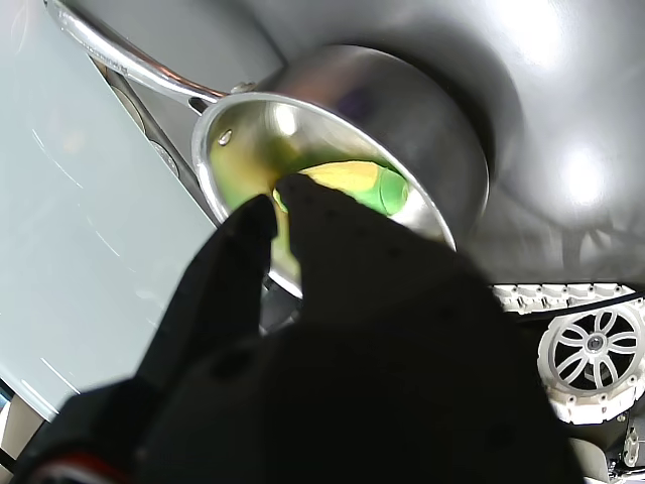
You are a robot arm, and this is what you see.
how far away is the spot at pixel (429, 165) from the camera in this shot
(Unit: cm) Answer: 21.8 cm
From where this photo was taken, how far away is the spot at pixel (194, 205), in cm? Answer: 57.2 cm
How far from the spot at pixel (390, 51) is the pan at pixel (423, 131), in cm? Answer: 8.1 cm
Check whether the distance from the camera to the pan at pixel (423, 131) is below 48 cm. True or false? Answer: True
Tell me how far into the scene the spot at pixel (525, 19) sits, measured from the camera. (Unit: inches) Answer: 7.6 in
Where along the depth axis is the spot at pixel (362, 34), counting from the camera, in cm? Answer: 26.8 cm
